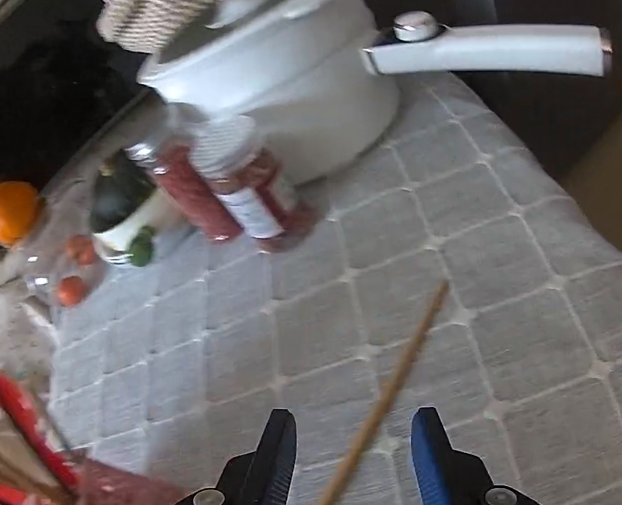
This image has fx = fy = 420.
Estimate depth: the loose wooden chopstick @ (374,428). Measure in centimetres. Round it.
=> 25 centimetres, roughly.
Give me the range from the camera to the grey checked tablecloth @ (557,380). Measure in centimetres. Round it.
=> Roughly 21 centimetres from the viewpoint.
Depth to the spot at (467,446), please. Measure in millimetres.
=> It's roughly 214 millimetres from the lens.
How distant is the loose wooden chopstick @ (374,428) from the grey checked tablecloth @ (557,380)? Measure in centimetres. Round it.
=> 12 centimetres
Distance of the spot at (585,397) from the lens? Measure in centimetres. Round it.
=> The spot at (585,397) sits about 20 centimetres away.
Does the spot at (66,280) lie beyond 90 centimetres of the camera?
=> no
